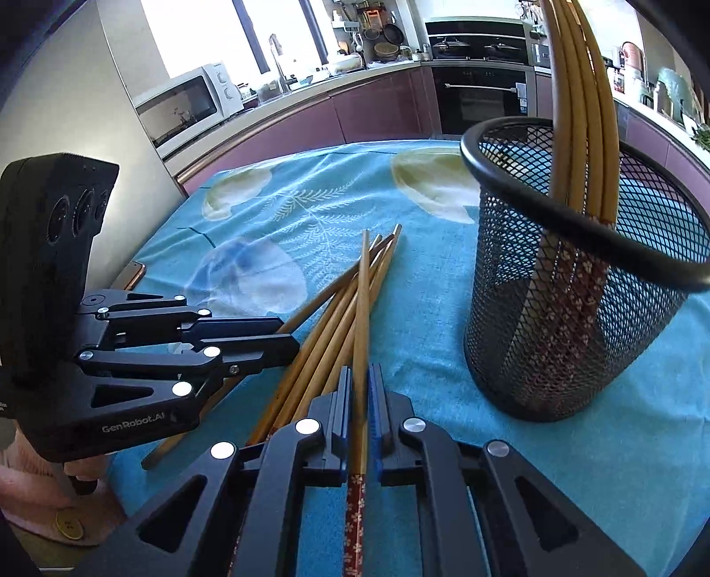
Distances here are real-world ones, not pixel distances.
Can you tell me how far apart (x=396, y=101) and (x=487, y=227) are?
5.897 ft

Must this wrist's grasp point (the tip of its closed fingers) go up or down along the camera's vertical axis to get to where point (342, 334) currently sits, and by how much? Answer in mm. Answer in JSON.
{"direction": "up", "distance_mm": 22}

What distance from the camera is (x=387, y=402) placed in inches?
3.63

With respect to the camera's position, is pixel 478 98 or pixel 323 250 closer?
pixel 323 250

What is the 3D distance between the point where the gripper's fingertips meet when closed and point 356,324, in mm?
29

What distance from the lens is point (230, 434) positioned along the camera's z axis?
0.409 feet

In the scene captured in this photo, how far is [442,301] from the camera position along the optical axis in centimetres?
14.6

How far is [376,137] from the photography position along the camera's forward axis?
123.8 cm

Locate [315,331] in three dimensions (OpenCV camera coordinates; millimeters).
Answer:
(-23, 13, 150)

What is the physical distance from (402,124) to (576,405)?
6.252ft

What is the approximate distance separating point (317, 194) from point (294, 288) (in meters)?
0.123

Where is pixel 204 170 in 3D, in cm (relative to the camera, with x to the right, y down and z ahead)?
(-38.0, -34.0, 54.0)

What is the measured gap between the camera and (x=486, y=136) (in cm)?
6.7

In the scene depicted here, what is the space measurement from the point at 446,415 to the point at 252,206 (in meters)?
0.289

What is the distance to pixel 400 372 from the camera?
12.7 cm

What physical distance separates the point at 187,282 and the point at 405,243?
0.674 feet

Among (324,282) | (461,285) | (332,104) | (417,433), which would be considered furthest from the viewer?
(332,104)

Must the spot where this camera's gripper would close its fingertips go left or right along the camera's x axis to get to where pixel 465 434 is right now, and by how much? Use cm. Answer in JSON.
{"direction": "right", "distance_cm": 4.5}

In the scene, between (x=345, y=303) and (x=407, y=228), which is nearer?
(x=345, y=303)

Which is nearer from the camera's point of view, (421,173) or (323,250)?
(323,250)

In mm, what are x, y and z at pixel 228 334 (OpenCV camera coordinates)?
(-69, 15, 135)

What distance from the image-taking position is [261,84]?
40.30 inches

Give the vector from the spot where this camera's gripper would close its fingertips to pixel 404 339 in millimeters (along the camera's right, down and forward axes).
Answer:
(23, -20, 8)

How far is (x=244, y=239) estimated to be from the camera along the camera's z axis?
241 mm

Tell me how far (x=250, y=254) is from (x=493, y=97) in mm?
2289

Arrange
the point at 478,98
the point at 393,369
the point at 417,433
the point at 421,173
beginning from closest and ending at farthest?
the point at 417,433, the point at 393,369, the point at 421,173, the point at 478,98

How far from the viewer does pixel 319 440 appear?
7.4 cm
